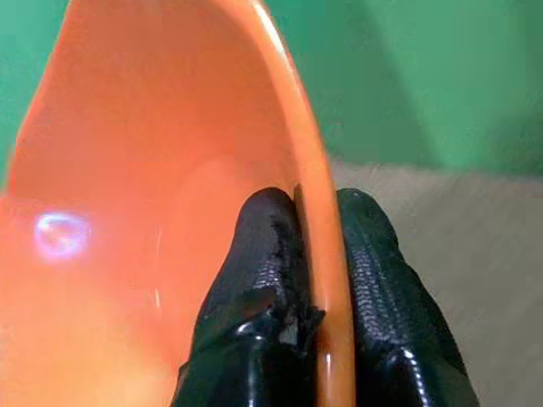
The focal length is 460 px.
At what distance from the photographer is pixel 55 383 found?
0.191 metres

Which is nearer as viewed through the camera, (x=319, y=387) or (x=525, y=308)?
(x=319, y=387)

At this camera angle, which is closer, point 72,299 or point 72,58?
point 72,58

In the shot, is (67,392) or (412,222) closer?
(67,392)

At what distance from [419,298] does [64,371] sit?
175 millimetres

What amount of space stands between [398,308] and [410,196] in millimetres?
327

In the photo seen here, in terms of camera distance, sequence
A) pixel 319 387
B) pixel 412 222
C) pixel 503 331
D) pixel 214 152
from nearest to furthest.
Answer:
1. pixel 319 387
2. pixel 214 152
3. pixel 503 331
4. pixel 412 222

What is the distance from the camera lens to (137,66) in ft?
0.450

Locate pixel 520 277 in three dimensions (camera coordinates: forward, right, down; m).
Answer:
(0.270, 0.145, 0.043)

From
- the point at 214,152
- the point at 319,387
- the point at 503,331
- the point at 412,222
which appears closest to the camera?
the point at 319,387

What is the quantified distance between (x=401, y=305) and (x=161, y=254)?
13.5 cm

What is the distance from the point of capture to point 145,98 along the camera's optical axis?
0.146 meters

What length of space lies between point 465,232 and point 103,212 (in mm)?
240

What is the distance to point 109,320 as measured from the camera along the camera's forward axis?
0.196 metres

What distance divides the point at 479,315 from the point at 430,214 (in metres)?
0.101

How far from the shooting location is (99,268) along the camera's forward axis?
7.83 inches

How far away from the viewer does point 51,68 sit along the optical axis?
15.6 centimetres

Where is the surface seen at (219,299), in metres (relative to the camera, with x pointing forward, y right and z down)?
(0.066, -0.007, 0.013)

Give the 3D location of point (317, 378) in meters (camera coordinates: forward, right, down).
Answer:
(0.063, 0.006, 0.023)

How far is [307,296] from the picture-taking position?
0.067 meters

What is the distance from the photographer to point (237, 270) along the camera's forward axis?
68 mm

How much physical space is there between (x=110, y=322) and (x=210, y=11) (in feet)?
0.488

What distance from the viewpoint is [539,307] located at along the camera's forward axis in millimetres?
251
